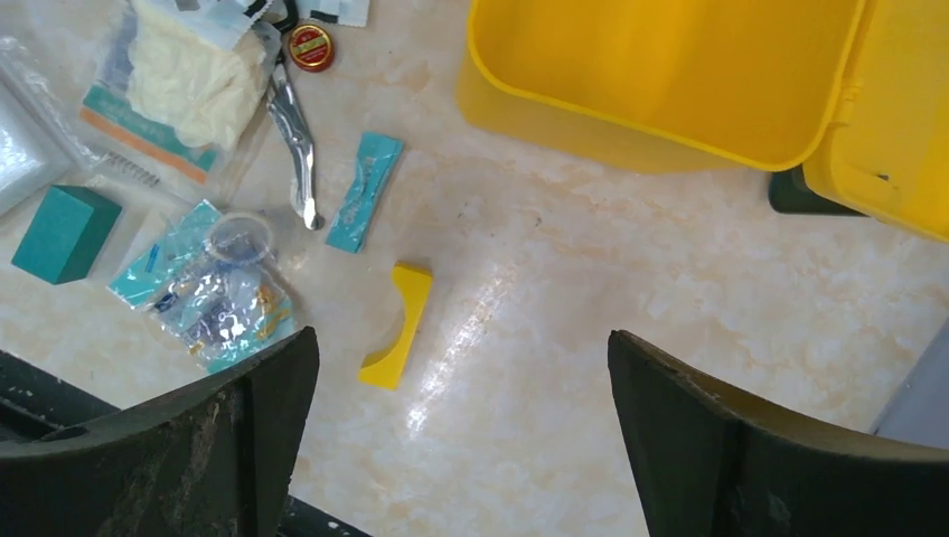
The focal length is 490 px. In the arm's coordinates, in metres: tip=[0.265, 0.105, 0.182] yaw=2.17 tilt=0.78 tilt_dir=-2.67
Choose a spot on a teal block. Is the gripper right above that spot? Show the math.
Teal block: at (77, 215)
Going straight down, the gripper lands at: (434, 283)
Offset right in the picture ≈ -0.196 m
Offset up in the picture ≈ 0.039 m
Picture right, in the arm's axes = (cos(yaw), sin(yaw)) = (cos(2.17), sin(2.17)) = (-0.564, 0.826)
Picture up, in the arm's axes = (-sin(yaw), cos(yaw)) = (-0.826, -0.564)
Move = offset right × picture right + offset up × picture up = -0.196 × (-0.564, 0.826) + 0.039 × (-0.826, -0.564) = (0.078, -0.184) m
Target = tip + move = (0.265, 0.105) + (0.078, -0.184) = (0.343, -0.079) m
Distance to move = √(0.078² + (-0.184)²) = 0.200 m
Lined up (within 0.02 m)? 0.200 ≥ 0.02, so no
